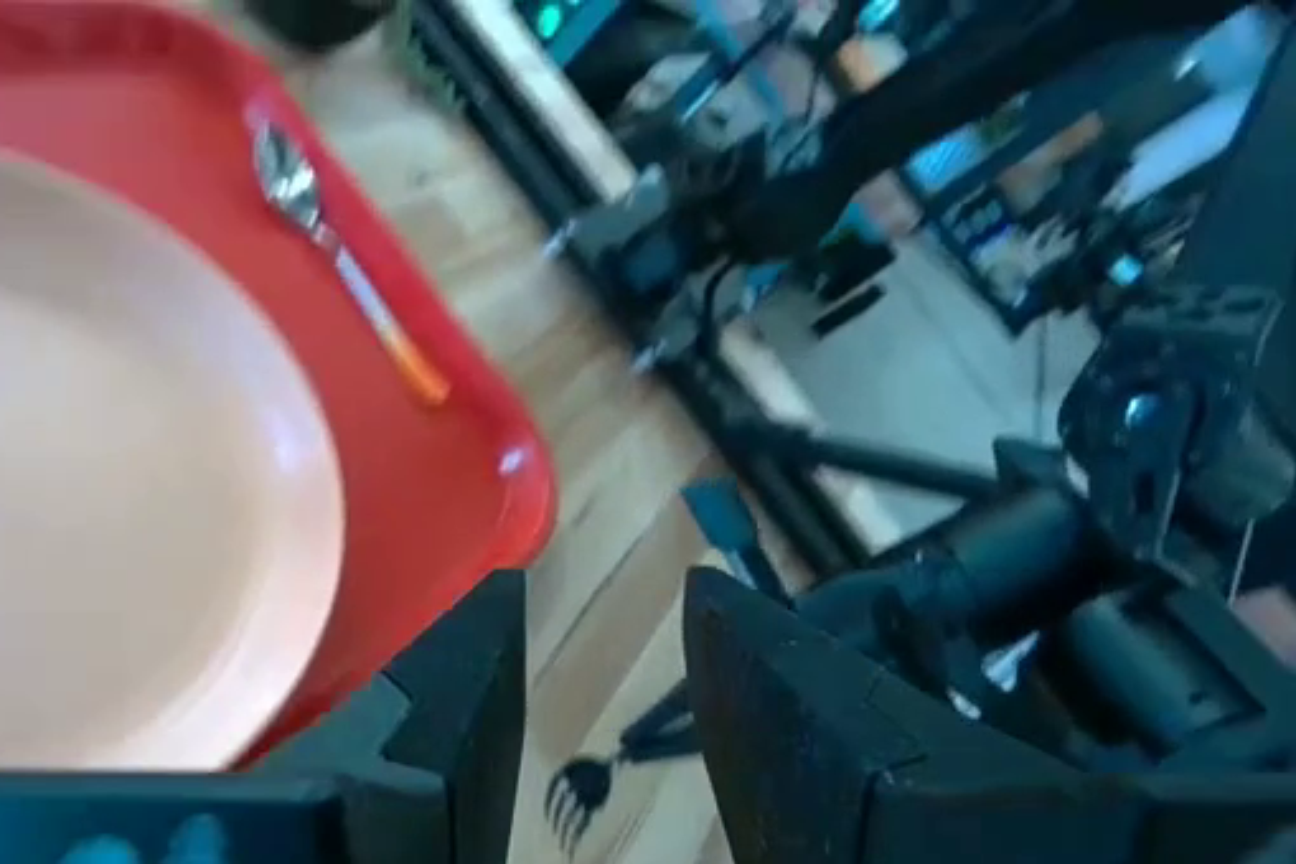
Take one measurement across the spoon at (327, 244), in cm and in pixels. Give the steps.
Actual size ≈ 18.8 cm
Opposite edges: (249, 120), (430, 405)
Size in pixels = √((430 − 249)² + (405 − 120)²) = 338 px
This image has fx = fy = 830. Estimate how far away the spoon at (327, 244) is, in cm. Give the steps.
Distance from the camera = focal length × actual size / size in pixels = 830 × 18.8 / 338 = 46.2 cm
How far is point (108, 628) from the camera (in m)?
0.289
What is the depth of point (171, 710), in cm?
28.4
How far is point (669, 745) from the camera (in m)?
0.373
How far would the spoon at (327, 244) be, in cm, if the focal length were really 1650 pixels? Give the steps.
Distance from the camera = focal length × actual size / size in pixels = 1650 × 18.8 / 338 = 91.8 cm
